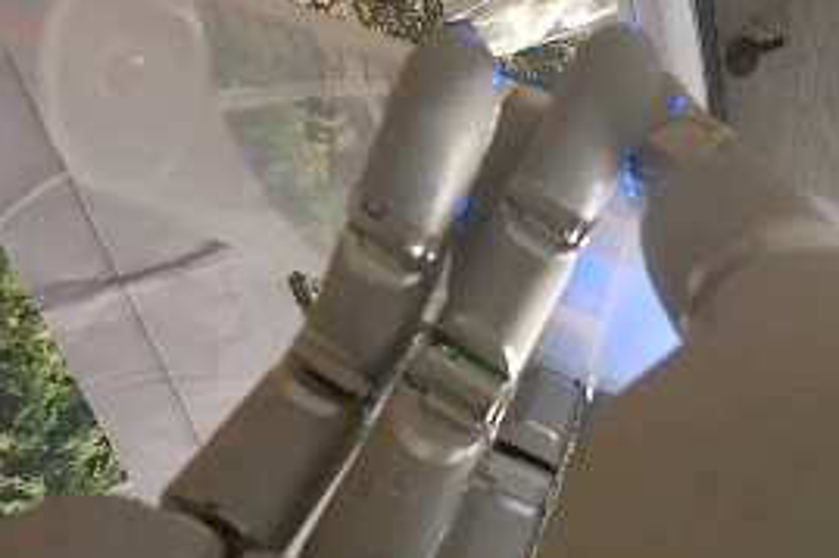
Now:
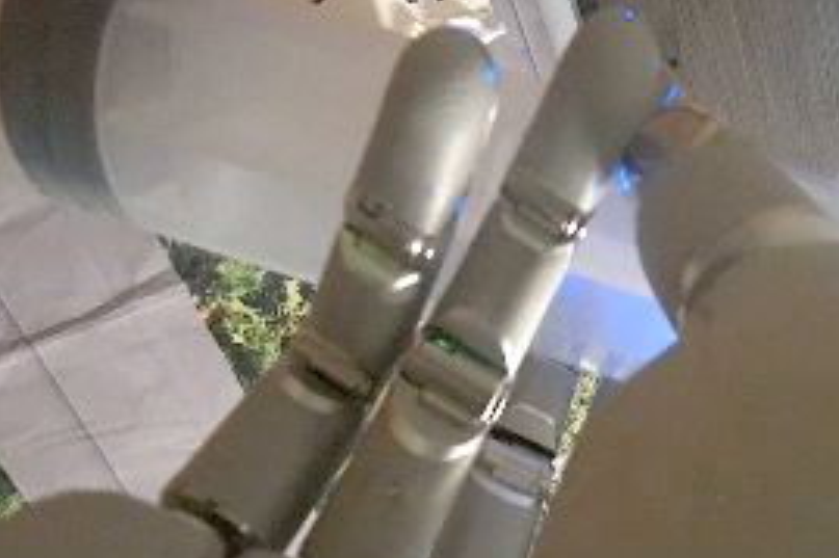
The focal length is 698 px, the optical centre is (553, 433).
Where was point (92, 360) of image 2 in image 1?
[178, 305]
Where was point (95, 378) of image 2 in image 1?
[179, 323]
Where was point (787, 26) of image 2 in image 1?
out of view
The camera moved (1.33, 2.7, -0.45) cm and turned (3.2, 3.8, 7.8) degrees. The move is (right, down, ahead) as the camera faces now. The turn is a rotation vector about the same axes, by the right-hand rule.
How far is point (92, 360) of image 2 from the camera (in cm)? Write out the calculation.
Same point in image 1: (178, 305)
Lens distortion: small, but non-square pixels can throw off triangulation
Depth: about 45.5 cm
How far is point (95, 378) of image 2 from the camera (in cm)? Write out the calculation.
Same point in image 1: (179, 323)
Lens distortion: small, but non-square pixels can throw off triangulation
Depth: about 45.6 cm
